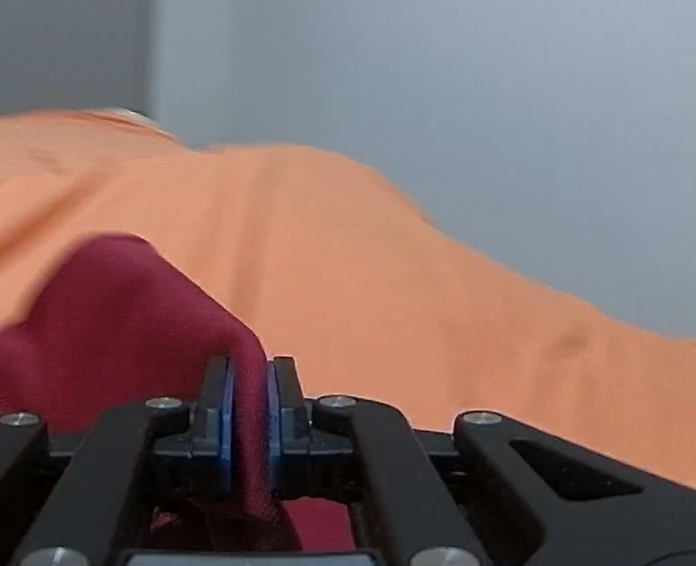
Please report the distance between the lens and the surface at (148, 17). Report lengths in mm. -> 2705 mm
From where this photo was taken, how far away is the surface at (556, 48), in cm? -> 155.7 cm
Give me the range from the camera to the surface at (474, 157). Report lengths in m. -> 1.877 m
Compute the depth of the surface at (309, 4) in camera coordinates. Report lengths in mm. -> 2372 mm
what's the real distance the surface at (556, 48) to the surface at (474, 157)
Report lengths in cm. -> 42.5 cm
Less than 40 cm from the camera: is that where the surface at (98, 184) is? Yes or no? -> No
